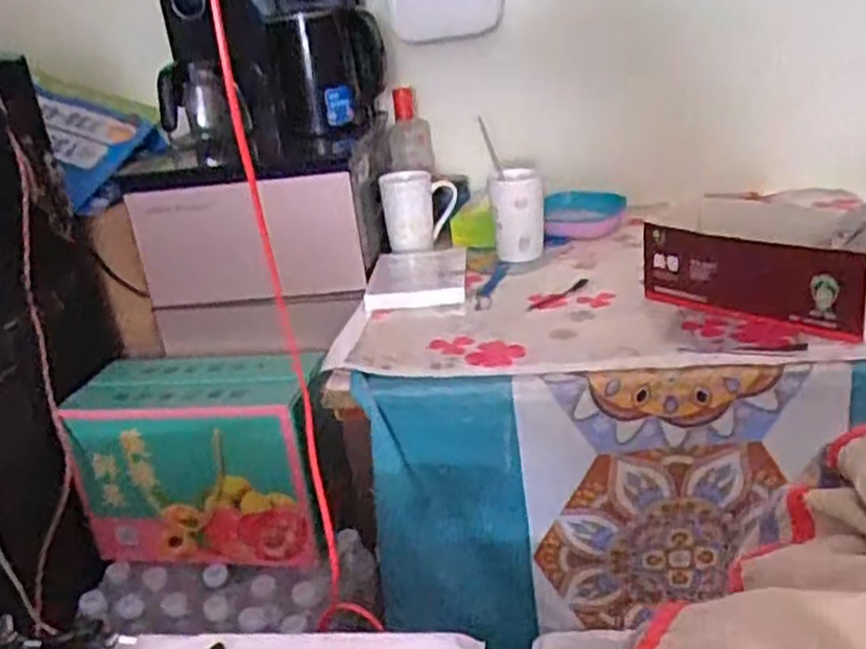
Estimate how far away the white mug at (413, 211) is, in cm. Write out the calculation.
Endpoints: (417, 170), (417, 252)
Physical size ~ 12.3 cm
Apparent size = 252 - 170 = 82 px
Focal length ~ 830 px
Depth = focal length * physical size / apparent size = 830 * 12.3 / 82 = 124.5 cm
